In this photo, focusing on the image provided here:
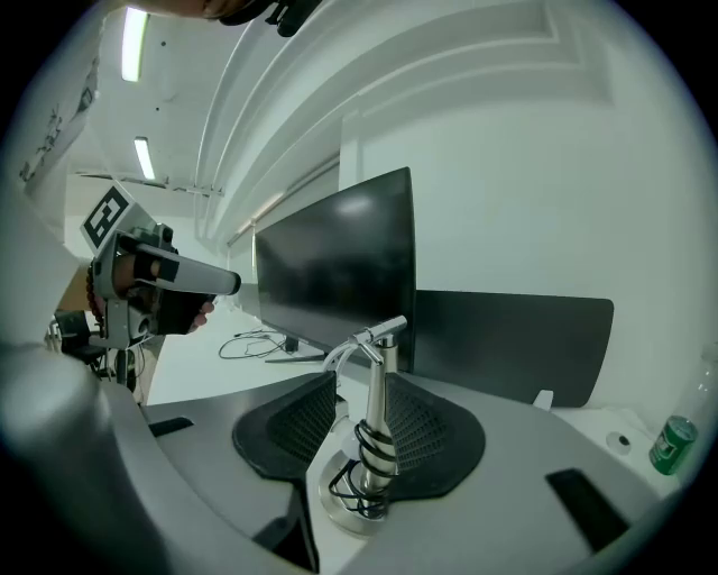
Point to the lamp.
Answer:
(381, 372)

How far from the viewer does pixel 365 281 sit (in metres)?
0.31

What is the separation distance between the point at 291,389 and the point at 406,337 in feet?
0.75

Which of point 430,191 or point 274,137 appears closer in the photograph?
point 430,191

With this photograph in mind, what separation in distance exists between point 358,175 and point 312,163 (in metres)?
0.63

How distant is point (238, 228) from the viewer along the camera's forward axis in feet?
6.88

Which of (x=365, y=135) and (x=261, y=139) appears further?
(x=261, y=139)

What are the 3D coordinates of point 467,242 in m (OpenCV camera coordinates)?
(0.268, -0.111, 0.376)

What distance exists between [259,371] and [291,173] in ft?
4.06

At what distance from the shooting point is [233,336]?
740mm

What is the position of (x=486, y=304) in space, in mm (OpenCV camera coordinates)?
(267, 39, 310)

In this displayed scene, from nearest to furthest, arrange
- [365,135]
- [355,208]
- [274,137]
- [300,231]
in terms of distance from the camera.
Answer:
[355,208]
[300,231]
[365,135]
[274,137]

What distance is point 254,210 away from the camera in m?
1.59

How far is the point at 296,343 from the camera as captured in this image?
0.63m

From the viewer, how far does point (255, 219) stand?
1728mm

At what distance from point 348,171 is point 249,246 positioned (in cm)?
191.0

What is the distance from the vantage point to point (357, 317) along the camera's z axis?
32.7cm

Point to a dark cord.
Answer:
(375, 448)

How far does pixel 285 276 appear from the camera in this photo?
0.47m
